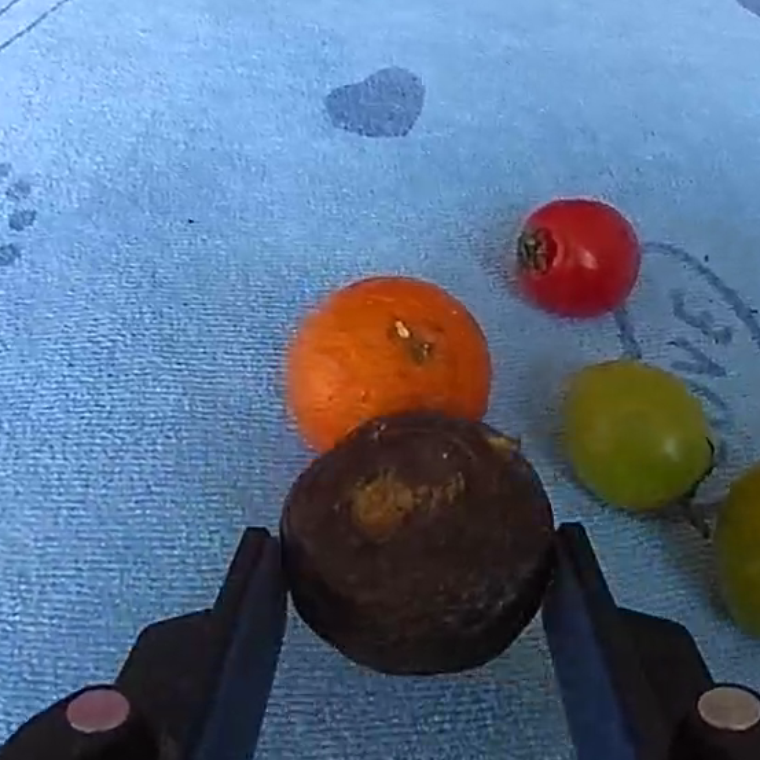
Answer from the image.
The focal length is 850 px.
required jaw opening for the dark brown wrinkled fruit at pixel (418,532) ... 1.5 inches.
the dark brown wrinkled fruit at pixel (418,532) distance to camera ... 4.4 inches.
